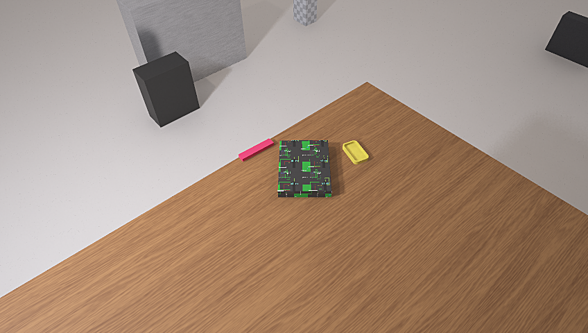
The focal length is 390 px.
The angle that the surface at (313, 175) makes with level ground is 0°.
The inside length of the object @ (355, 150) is 7.8 cm.
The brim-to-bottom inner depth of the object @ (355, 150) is 0.8 cm.
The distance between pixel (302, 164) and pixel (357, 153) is 18.6 cm.
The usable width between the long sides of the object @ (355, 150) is 4.3 cm.
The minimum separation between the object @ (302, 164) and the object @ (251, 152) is 2.2 cm.
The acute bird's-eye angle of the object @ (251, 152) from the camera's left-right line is 37°.
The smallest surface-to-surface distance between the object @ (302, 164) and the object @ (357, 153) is 4.7 cm.
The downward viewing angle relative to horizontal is 48°.
